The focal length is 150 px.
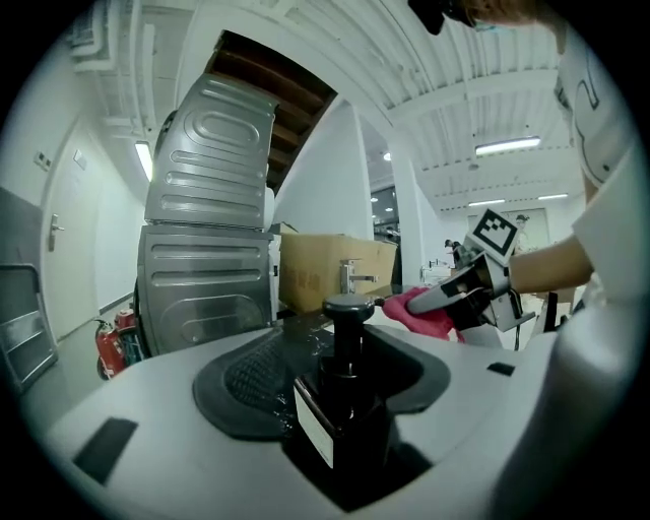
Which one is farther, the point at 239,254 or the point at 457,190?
the point at 457,190

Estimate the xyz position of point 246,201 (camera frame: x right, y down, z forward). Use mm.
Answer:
(-321, -226, 589)

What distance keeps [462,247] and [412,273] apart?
66.54 inches

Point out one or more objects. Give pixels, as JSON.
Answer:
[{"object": "soap dispenser", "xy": [339, 400]}]

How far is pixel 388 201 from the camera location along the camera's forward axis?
3.812 metres

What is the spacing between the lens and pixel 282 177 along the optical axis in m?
1.858

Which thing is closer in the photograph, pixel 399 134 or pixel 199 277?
pixel 199 277

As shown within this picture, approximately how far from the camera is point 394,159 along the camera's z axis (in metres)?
1.764

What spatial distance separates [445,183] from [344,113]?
10.766 feet

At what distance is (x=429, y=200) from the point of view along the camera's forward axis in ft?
12.720

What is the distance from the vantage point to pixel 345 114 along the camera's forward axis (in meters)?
1.291

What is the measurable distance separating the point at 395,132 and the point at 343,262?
211.0 centimetres

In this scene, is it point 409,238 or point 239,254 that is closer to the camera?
point 239,254

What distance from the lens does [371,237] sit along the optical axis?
3.968ft

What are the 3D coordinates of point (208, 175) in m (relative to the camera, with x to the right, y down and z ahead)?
(-0.442, -0.312, 0.475)

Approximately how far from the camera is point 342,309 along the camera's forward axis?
0.302ft

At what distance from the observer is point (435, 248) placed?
398.1cm

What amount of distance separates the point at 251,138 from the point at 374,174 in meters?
3.268
